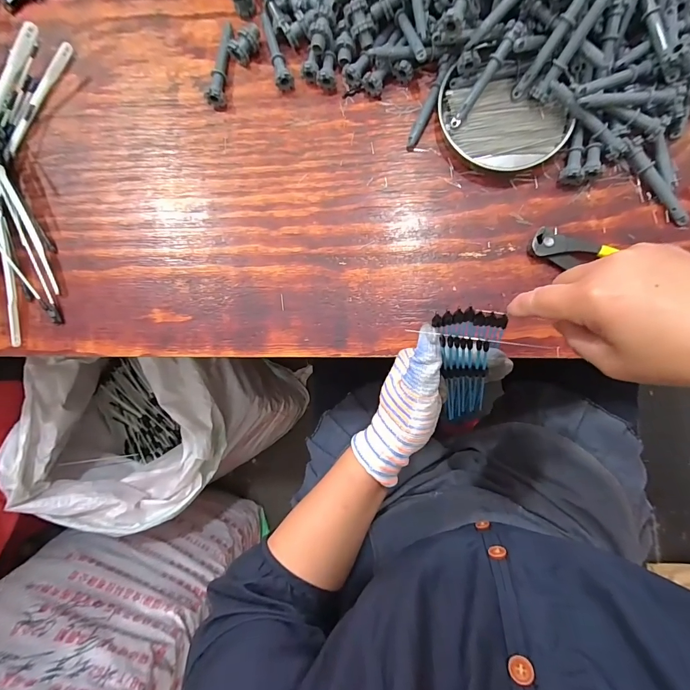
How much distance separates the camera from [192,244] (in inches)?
16.02

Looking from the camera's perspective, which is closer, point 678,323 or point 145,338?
point 678,323

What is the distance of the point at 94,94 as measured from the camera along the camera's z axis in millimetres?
427

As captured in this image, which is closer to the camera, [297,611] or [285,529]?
[297,611]

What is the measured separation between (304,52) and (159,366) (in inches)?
20.97

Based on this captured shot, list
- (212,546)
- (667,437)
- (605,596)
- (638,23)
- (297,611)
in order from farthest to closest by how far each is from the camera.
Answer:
(667,437) > (212,546) > (638,23) > (297,611) > (605,596)

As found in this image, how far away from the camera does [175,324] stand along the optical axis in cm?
39.6

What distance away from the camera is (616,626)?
0.208m

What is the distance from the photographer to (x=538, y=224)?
1.202 feet

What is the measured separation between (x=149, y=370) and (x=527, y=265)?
624 millimetres

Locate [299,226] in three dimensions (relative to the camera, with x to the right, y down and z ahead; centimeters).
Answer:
(-4.7, -12.4, 39.1)

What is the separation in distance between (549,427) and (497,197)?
0.295 m

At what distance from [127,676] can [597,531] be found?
0.640 metres

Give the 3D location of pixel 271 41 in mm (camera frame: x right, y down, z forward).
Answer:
(-78, -326, 400)

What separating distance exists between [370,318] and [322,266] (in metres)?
0.074

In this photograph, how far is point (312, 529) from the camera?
0.326 meters

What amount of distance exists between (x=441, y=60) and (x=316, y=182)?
177 mm

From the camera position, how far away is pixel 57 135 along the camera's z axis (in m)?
0.427

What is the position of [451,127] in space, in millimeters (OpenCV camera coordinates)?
(109, -223, 373)

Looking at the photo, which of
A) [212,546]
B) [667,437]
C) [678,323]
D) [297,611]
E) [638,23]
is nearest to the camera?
[678,323]

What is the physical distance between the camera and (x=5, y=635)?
1.790ft

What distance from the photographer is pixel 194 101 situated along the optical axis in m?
0.417

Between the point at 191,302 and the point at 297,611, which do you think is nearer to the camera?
the point at 297,611
